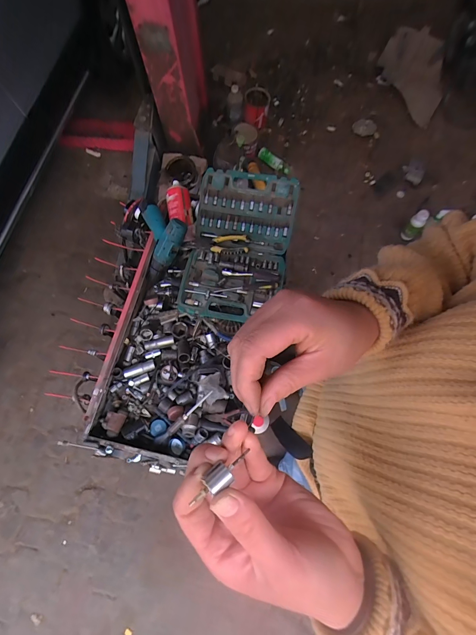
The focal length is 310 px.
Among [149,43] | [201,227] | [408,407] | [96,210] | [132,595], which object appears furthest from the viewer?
[96,210]

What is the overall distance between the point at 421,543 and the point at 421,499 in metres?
0.026

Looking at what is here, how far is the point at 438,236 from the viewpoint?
329mm

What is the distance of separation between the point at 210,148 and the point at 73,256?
0.865 metres

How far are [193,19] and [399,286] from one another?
1.393 meters

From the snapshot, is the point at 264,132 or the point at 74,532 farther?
the point at 264,132

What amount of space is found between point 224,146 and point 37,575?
1.931m

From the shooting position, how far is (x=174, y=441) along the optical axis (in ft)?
2.301

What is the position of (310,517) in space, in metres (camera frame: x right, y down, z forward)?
(0.051, 0.142, 0.217)

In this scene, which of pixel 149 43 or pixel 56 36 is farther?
pixel 56 36

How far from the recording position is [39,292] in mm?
1471

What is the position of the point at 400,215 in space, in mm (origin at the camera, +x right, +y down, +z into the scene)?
(980, -611, 1837)

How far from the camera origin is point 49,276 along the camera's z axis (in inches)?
58.99

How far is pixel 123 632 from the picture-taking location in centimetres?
114.2

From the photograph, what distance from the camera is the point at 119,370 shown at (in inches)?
28.60

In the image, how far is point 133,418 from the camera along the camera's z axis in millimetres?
728

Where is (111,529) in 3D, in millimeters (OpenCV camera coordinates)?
(-510, 853, 1230)

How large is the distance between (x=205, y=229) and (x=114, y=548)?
1290mm

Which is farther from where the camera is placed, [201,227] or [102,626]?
[102,626]

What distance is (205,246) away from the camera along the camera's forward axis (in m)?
0.768

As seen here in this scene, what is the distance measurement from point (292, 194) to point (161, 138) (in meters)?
1.013

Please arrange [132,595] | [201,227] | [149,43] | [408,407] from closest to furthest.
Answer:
1. [408,407]
2. [201,227]
3. [149,43]
4. [132,595]

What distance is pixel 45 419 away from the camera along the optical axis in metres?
1.320
